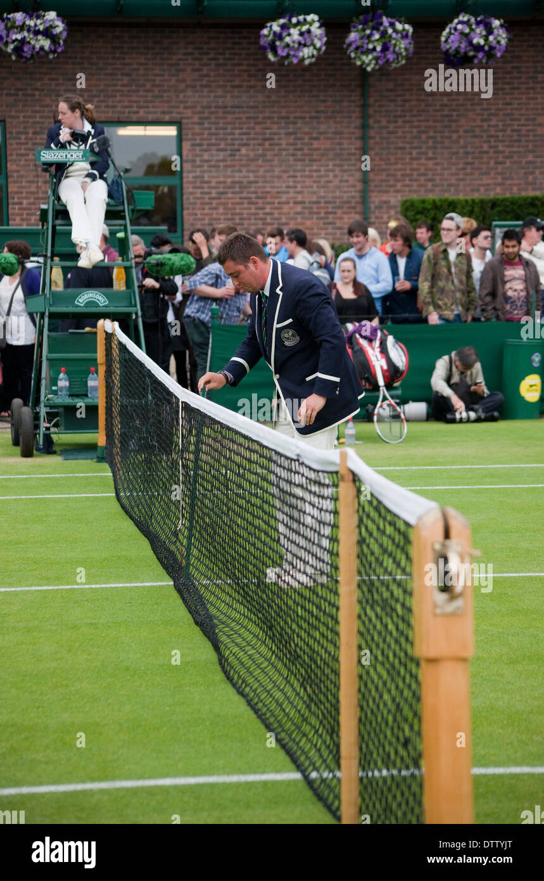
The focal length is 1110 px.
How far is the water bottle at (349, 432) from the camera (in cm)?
1290.6
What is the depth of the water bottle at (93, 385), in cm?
1204.7
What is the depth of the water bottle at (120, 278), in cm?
1307.8
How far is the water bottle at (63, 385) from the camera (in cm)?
1203.9
